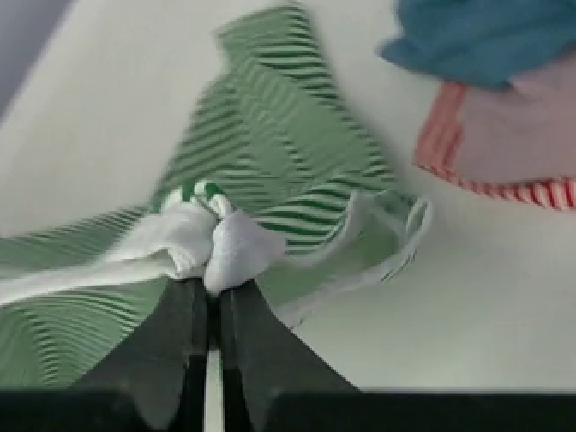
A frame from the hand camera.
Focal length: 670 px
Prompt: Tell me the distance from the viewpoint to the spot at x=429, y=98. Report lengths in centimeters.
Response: 48.9 cm, roughly.

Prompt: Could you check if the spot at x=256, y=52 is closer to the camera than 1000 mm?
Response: yes

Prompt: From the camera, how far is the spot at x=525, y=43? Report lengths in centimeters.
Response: 42.5 cm from the camera.

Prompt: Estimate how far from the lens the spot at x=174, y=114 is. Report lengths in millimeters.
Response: Maybe 610 mm.

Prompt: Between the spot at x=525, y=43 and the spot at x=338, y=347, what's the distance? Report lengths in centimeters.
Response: approx 23.1 cm

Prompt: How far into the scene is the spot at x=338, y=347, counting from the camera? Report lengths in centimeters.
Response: Roughly 47.0 cm.

